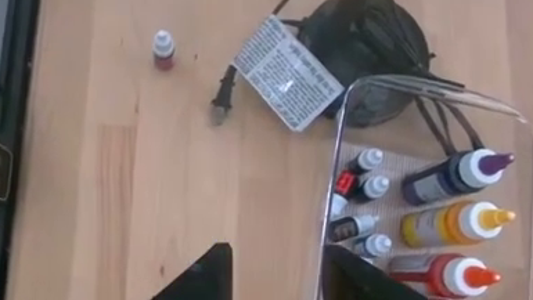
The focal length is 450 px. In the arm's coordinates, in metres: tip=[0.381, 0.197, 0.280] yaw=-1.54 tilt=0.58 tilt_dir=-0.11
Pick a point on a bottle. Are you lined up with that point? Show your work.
Bottle: pixel (468, 172)
Where the gripper would land: (219, 289)
Offset right in the picture ≈ 0.181 m
Offset up in the picture ≈ 0.084 m
Picture right, in the arm's axes = (cos(yaw), sin(yaw)) = (cos(-1.54), sin(-1.54)) = (0.031, -1.000)
Picture up, in the arm's axes = (-sin(yaw), cos(yaw)) = (1.000, 0.031)
Move = offset right * picture right + offset up * picture up = 0.181 * (0.031, -1.000) + 0.084 * (1.000, 0.031) = (0.090, -0.178) m
Target = tip + move = (0.381, 0.197) + (0.090, -0.178) = (0.471, 0.019) m
Distance to move = sqrt(0.090^2 + (-0.178)^2) = 0.199 m
Lined up (within 0.02 m)? 0.199 >= 0.02, so no
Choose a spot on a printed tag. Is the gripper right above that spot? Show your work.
Printed tag: pixel (274, 61)
Where the gripper would land: (219, 289)
Offset right in the picture ≈ 0.046 m
Offset up in the picture ≈ 0.198 m
Picture right, in the arm's axes = (cos(yaw), sin(yaw)) = (cos(-1.54), sin(-1.54)) = (0.031, -1.000)
Picture up, in the arm's axes = (-sin(yaw), cos(yaw)) = (1.000, 0.031)
Move = offset right * picture right + offset up * picture up = 0.046 * (0.031, -1.000) + 0.198 * (1.000, 0.031) = (0.199, -0.040) m
Target = tip + move = (0.381, 0.197) + (0.199, -0.040) = (0.580, 0.157) m
Distance to move = sqrt(0.199^2 + (-0.040)^2) = 0.203 m
Lined up (within 0.02 m)? 0.203 >= 0.02, so no
